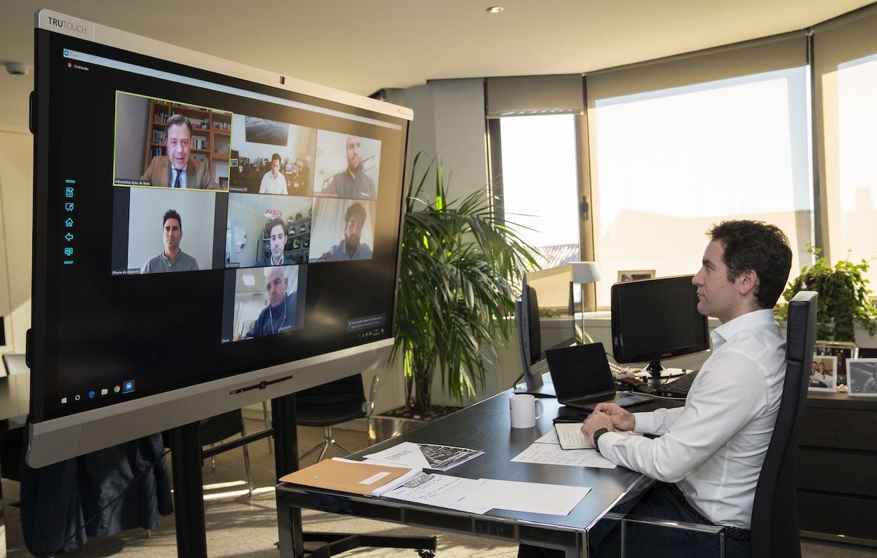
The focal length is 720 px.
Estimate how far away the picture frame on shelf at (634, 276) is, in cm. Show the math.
Endpoints: (617, 276), (655, 275)
Physical size ≈ 30.5 cm
Size in the image = √((655 - 617)² + (276 - 275)²) = 38 px
Distance from the camera = focal length × physical size / size in the image = 720 × 30.5 / 38 = 577.9 cm
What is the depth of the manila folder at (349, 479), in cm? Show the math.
Endpoints: (280, 480), (420, 471)
Physical size ≈ 38.2 cm
Size in the image = √((420 - 280)² + (480 - 471)²) = 140 px
Distance from the camera = focal length × physical size / size in the image = 720 × 38.2 / 140 = 196.5 cm
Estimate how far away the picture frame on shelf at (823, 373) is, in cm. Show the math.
Endpoints: (823, 355), (823, 391)
Physical size ≈ 17.3 cm
Size in the image = 391 - 355 = 36 px
Distance from the camera = focal length × physical size / size in the image = 720 × 17.3 / 36 = 346.0 cm
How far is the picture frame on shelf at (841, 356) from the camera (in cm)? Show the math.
Endpoints: (814, 354), (859, 354)
Physical size ≈ 22.3 cm
Size in the image = 859 - 814 = 45 px
Distance from the camera = focal length × physical size / size in the image = 720 × 22.3 / 45 = 356.8 cm
